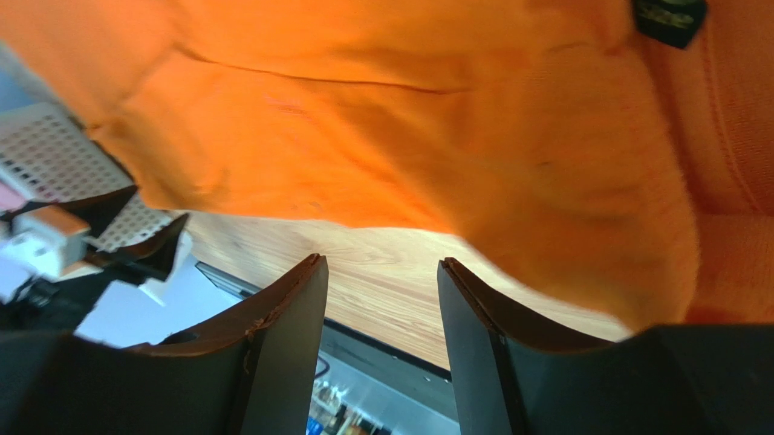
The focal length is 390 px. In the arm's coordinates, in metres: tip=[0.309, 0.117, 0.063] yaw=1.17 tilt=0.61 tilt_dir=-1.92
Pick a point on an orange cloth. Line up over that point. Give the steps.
Orange cloth: at (409, 136)
Spot straight below the gripper: (442, 184)
Gap right in the picture ≈ -0.019 m
Gap up in the picture ≈ 0.018 m
Picture right, in the arm's axes = (cos(yaw), sin(yaw)) = (cos(1.17), sin(1.17)) = (0.390, 0.921)
Picture up, in the arm's axes = (-sin(yaw), cos(yaw)) = (-0.921, 0.390)
Move = gap right × picture right + gap up × picture up = -0.019 × (0.390, 0.921) + 0.018 × (-0.921, 0.390) = (-0.024, -0.010) m
New position = tip + move = (0.309, 0.117) + (-0.024, -0.010) = (0.285, 0.107) m
Length of the move = √((-0.024)² + (-0.010)²) = 0.026 m
Already lined up (within 0.02 m)? 0.026 ≥ 0.02, so no
